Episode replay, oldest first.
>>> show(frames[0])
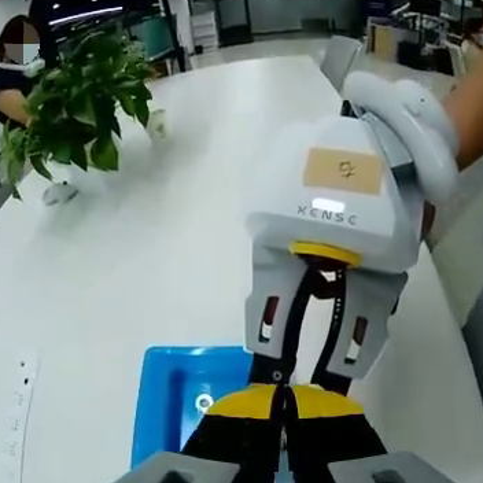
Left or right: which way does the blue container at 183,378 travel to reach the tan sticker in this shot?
right
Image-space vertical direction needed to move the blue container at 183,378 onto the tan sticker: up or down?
up
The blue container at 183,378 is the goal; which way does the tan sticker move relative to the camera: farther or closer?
farther
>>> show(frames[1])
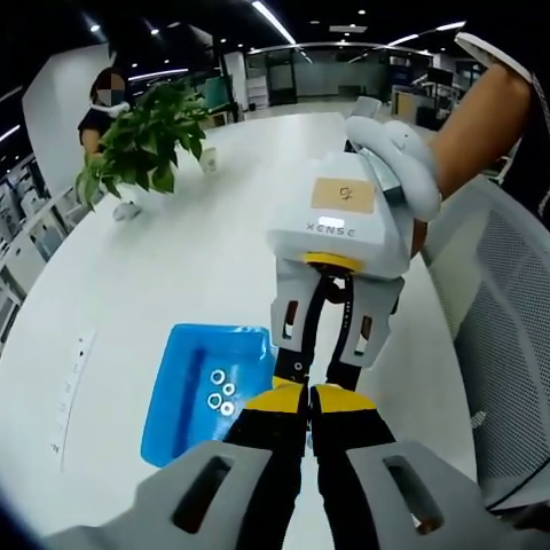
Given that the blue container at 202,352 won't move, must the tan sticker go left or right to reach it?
left
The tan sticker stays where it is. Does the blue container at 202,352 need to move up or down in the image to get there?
up
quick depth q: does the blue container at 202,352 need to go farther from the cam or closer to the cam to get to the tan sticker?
closer
